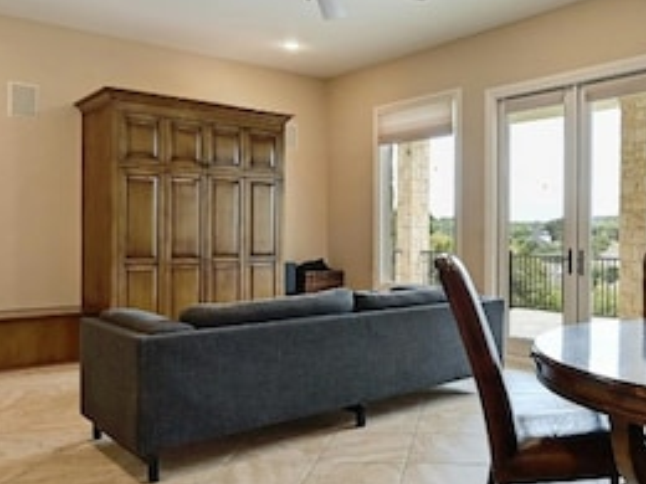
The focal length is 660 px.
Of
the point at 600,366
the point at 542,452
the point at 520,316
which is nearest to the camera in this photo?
the point at 600,366

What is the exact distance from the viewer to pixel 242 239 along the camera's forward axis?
618 centimetres

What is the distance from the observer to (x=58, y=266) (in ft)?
20.1

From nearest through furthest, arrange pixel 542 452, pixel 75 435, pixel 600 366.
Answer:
pixel 600 366 → pixel 542 452 → pixel 75 435

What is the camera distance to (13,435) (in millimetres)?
3972

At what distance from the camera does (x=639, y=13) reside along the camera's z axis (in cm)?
413

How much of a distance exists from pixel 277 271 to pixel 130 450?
3243 millimetres

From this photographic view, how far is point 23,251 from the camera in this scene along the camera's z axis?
6.00m

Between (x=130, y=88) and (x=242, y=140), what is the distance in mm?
1123

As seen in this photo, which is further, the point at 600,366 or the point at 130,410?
the point at 130,410

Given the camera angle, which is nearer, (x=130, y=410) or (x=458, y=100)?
(x=130, y=410)

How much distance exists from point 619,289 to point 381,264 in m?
2.68

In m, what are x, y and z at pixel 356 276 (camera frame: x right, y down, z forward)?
(0.41, 0.35, 6.98)

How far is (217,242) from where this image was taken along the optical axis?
6048mm

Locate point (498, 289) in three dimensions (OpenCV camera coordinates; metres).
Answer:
(1.45, 0.38, 5.26)

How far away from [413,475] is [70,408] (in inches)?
95.1

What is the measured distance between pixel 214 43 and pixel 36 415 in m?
3.51

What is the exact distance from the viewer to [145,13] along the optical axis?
5575 mm

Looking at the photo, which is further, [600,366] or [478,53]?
[478,53]

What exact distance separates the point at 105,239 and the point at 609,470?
4.53 m

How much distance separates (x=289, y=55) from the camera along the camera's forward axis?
6601 mm

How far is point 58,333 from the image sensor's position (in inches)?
230

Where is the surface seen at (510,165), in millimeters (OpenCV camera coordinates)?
(1561, -637, 5251)
